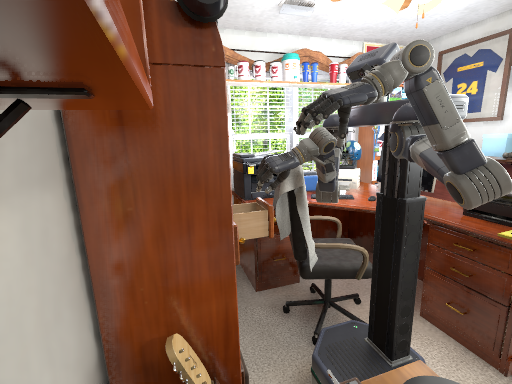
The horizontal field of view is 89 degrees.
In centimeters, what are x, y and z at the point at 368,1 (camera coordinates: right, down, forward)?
(99.1, -167.8, 231.1)

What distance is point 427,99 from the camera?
0.544m

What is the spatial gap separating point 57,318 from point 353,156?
8.974ft

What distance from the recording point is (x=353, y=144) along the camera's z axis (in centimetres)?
288.5

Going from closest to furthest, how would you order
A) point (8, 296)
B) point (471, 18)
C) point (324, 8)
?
point (8, 296) → point (324, 8) → point (471, 18)

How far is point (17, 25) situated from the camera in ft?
0.239

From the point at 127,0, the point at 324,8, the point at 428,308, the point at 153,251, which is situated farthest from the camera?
the point at 324,8

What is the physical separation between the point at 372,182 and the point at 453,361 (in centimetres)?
216.8

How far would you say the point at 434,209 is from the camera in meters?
1.865

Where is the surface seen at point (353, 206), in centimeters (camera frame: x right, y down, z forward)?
(75.3, 11.2, 202.6)

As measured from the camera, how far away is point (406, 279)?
1.139 meters

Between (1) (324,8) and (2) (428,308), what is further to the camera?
(1) (324,8)

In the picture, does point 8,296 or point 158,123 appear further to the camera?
point 158,123

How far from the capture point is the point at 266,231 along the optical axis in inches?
30.64

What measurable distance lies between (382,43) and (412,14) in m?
0.827

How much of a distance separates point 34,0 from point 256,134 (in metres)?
3.230

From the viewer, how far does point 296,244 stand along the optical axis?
1.586m

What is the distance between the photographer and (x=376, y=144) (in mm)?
3196

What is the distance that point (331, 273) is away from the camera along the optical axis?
5.258ft

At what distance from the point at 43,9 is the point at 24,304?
0.381 meters

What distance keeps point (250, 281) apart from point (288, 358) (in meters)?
0.879

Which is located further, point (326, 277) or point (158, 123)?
point (326, 277)

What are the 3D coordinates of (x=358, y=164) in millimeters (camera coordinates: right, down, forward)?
(1393, -374, 3566)
